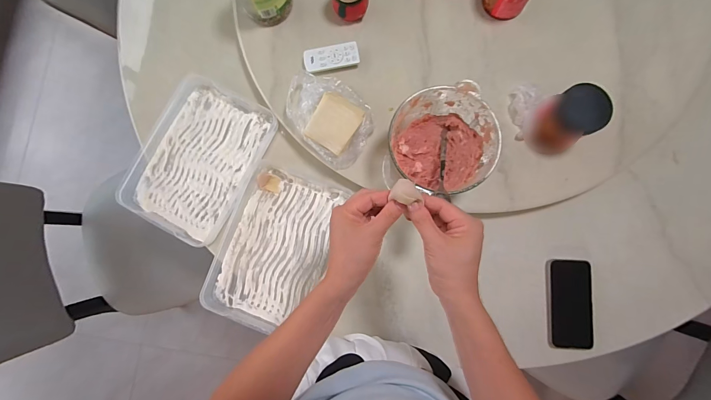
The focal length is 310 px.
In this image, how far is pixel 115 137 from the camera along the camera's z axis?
164.9 cm

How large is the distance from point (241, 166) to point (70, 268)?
141.1cm

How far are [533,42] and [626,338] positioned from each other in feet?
1.901

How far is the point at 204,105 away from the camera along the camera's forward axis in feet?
2.220

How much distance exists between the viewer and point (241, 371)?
1.112 ft

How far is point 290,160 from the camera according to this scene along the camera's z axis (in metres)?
0.653

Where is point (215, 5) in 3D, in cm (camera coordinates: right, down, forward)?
(-31.6, -43.6, 70.5)

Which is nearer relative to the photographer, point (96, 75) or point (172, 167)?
point (172, 167)

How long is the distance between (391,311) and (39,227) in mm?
1003

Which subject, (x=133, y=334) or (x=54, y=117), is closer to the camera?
(x=133, y=334)

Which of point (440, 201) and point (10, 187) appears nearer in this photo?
point (440, 201)

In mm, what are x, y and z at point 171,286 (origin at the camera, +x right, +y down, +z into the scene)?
(-593, 279, 1008)

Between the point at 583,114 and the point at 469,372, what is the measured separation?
0.472m

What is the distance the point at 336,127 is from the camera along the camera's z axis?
1.852ft

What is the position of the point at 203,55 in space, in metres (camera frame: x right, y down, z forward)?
(-0.339, -0.321, 0.697)

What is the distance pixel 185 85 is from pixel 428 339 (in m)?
0.727

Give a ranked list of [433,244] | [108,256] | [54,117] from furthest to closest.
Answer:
[54,117]
[108,256]
[433,244]

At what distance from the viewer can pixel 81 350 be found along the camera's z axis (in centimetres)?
140.5

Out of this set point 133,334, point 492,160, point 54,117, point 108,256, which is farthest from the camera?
point 54,117

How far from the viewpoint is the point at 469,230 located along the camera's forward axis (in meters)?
0.333

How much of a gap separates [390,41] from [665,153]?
58.7 centimetres

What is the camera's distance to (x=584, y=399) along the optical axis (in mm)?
882

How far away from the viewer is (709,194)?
605 mm
